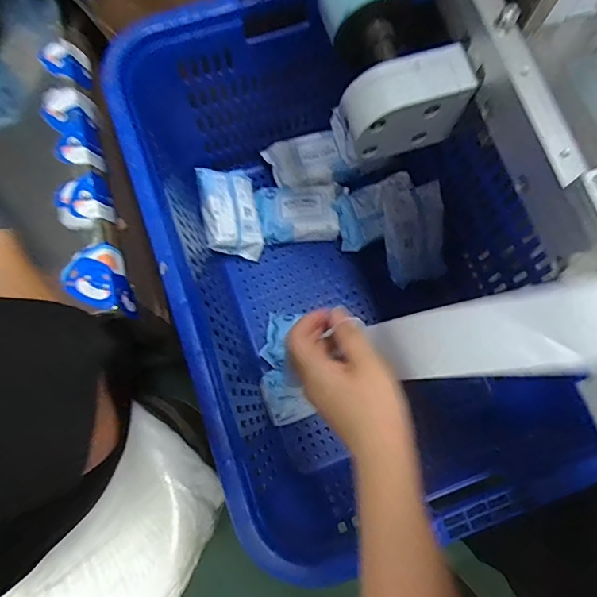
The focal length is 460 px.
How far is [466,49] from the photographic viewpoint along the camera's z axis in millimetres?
372

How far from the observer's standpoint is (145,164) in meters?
0.57

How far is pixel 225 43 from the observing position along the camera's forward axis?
2.166 ft

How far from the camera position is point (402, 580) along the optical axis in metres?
0.30

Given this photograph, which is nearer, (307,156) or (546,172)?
(546,172)

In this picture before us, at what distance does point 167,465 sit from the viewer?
65.7cm

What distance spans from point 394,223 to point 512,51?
18.63 inches

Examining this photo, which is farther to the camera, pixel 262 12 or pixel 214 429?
pixel 262 12

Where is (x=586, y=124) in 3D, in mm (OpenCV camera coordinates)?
(223, -135, 359)

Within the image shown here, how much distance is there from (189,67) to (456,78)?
17.66 inches

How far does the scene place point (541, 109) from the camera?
32.6 cm

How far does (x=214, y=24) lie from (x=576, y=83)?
46.6cm

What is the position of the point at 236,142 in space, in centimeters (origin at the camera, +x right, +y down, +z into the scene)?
(-11.3, -28.7, 85.3)

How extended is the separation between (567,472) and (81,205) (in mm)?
597

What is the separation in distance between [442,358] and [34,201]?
52.9 centimetres

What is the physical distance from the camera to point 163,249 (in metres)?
0.54

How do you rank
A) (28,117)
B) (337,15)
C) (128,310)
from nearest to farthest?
(337,15), (128,310), (28,117)

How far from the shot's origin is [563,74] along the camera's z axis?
365 millimetres

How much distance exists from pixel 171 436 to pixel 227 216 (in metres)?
0.38

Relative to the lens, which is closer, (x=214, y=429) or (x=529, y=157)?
(x=529, y=157)

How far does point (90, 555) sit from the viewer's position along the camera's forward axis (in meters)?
0.62

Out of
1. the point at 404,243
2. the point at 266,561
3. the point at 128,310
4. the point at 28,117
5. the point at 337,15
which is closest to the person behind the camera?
the point at 337,15

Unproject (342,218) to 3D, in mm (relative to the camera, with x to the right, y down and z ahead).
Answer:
(81, -147, 856)
